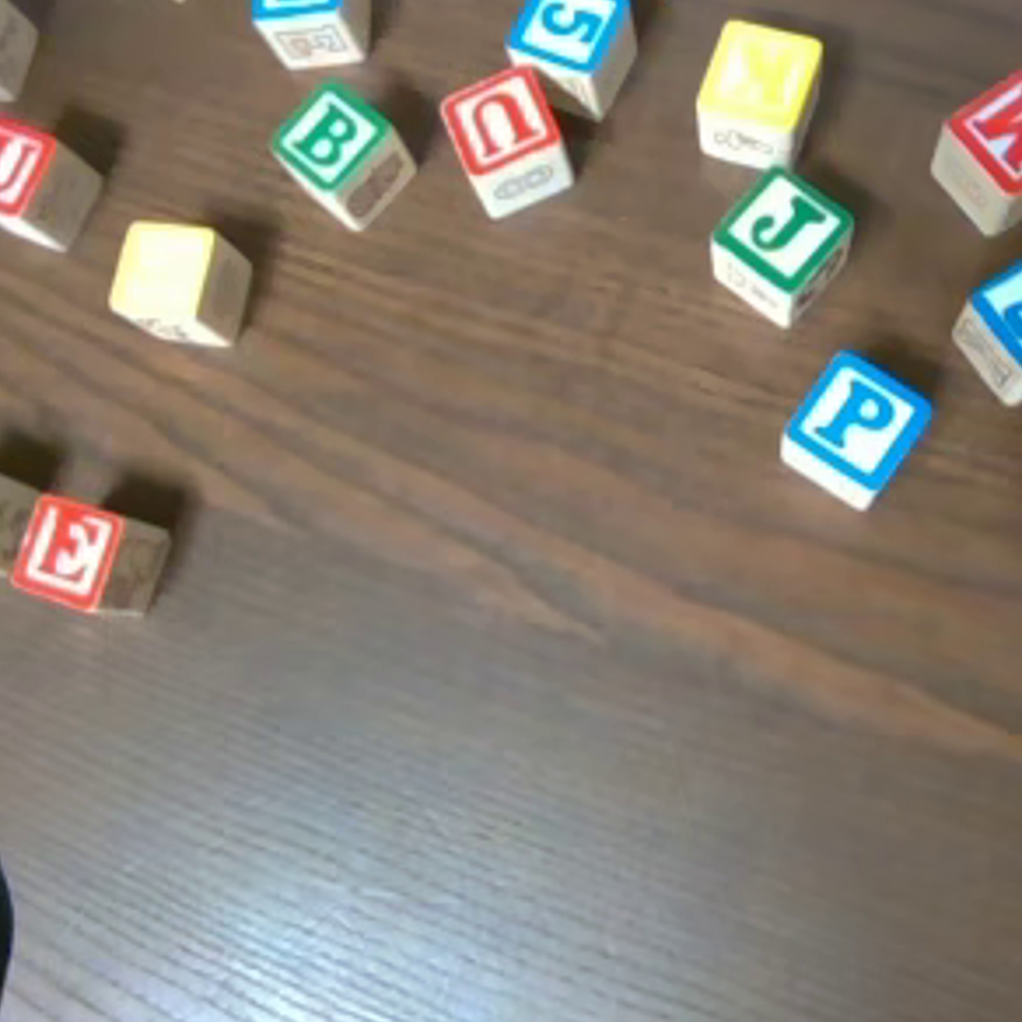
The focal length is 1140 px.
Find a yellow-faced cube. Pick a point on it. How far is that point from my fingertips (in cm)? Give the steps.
Where the fingertips would meet: pixel (547, 880), depth ~ 9.5 cm
Yellow-faced cube: pixel (757, 96), depth ~ 33.3 cm
Forward = object depth - fingertip depth = 33.3 - 9.5 = 23.8 cm
Right of the fingertips ~ 6.1 cm
Down from the fingertips ~ -14.3 cm
Total distance = sqrt(forward**2 + right**2 + down**2) = sqrt(23.8**2 + 6.1**2 + (-14.3)**2) = 28.4 cm
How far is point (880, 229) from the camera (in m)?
0.350
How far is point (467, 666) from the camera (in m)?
0.344
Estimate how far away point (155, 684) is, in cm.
36.0
